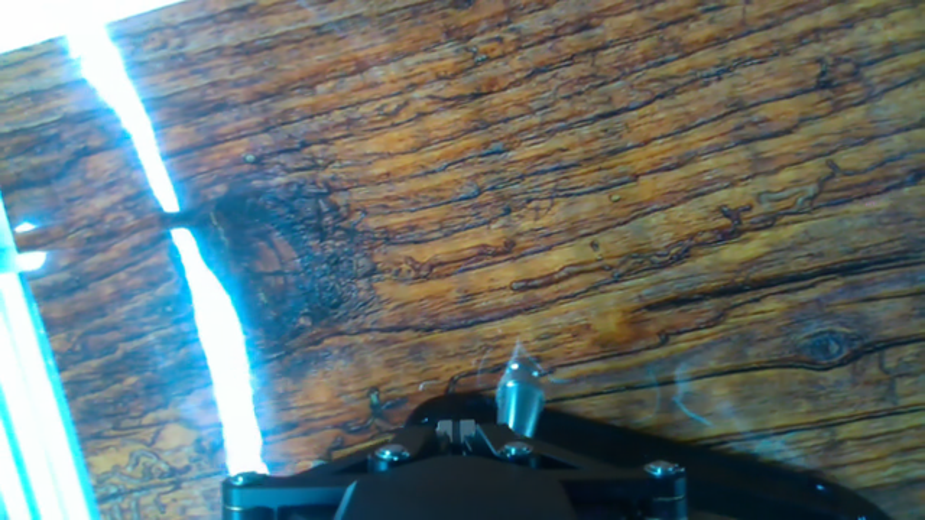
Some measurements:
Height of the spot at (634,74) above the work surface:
0.0 cm
